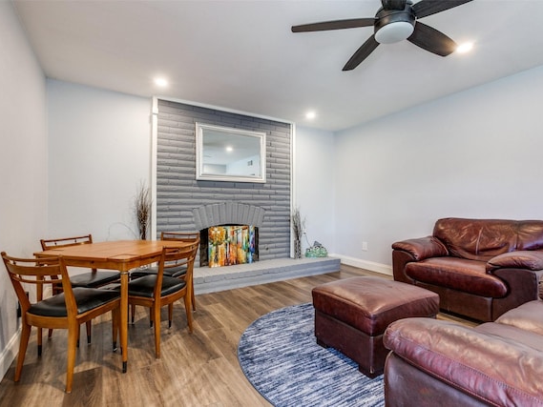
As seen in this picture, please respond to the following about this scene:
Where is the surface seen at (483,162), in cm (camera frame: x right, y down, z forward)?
(246, -48, 322)

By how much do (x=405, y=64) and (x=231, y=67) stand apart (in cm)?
172

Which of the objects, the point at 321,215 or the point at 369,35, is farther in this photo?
the point at 321,215

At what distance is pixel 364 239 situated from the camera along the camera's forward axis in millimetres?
4626

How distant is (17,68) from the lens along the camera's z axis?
210 cm

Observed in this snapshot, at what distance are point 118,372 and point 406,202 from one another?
3871 millimetres

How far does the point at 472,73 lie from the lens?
116 inches

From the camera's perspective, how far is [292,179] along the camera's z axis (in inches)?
183

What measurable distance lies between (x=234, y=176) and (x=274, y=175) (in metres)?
0.72

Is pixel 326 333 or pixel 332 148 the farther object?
pixel 332 148

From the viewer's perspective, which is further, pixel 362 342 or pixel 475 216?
pixel 475 216

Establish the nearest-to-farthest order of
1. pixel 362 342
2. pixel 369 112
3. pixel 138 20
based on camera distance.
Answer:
pixel 362 342, pixel 138 20, pixel 369 112

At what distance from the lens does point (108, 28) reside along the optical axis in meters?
2.20

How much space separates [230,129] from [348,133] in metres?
2.18

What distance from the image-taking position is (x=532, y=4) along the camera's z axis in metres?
1.93

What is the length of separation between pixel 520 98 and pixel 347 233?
288cm

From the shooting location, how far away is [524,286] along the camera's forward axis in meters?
2.18

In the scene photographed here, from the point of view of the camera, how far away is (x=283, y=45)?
2413 mm

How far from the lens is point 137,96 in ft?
11.7

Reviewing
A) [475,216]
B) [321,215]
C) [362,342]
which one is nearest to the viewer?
[362,342]

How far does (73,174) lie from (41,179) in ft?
1.23

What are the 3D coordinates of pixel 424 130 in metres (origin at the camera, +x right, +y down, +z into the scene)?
(2.10, -1.01, 3.81)

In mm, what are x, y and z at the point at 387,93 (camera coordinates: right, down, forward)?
(1457, -1375, 3469)
